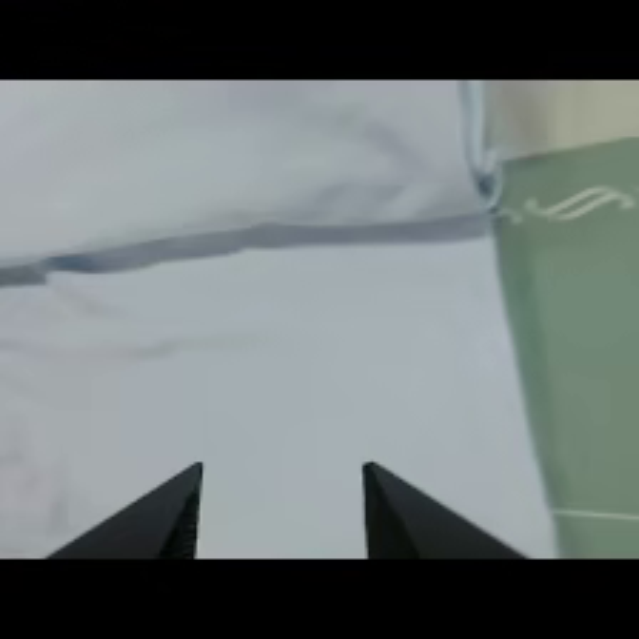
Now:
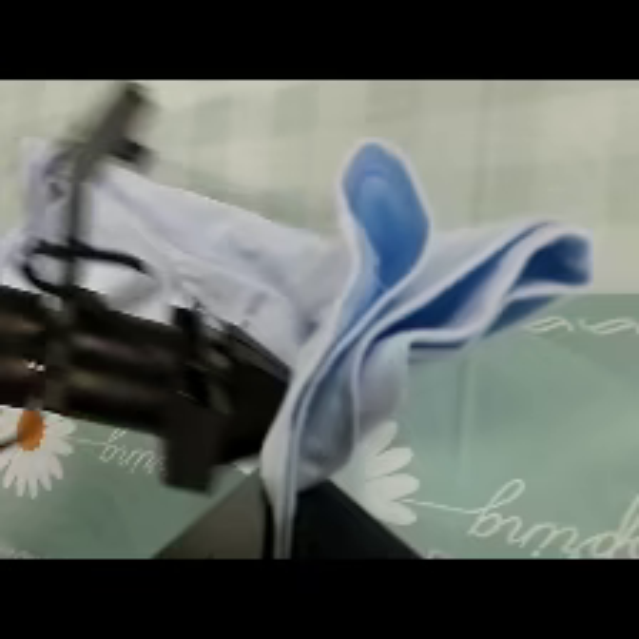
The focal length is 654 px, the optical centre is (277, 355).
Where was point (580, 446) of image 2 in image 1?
[393, 413]
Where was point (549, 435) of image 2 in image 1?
[357, 404]
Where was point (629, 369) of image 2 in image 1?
[424, 310]
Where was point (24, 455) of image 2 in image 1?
out of view
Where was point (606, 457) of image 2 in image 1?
[423, 423]
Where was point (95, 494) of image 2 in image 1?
out of view
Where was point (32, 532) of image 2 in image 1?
out of view
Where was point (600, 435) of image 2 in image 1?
[411, 397]
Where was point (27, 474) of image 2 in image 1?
out of view
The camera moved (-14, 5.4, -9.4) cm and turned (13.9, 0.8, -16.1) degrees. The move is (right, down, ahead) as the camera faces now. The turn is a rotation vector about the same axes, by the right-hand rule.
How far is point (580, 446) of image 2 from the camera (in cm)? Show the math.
Match in image 1: (393, 413)
Lens distortion: small
With the camera's turn undone = (393, 413) rotated by (-13.9, -0.8, 16.1) degrees = (345, 609)
Parallax in x = 345 - 580 = -235 px
Pixels from centre = 345 - 277 = 68 px
Depth = (focal length * move right - pixels from centre * move ahead) / parallax = (654 * (-14) - 68 * (-9.4)) / (-235) = (-9156 - (-639.2)) / (-235) = -8516.8 / (-235) = 36.2 cm
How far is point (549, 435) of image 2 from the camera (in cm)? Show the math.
Match in image 1: (357, 404)
Lens distortion: small
With the camera's turn undone = (357, 404) rotated by (-13.9, -0.8, 16.1) degrees = (311, 588)
Parallax in x = 311 - 549 = -238 px
Pixels from centre = 311 - 277 = 34 px
Depth = (focal length * move right - pixels from centre * move ahead) / parallax = (654 * (-14) - 34 * (-9.4)) / (-238) = (-9156 - (-319.6)) / (-238) = -8836.4 / (-238) = 37.1 cm
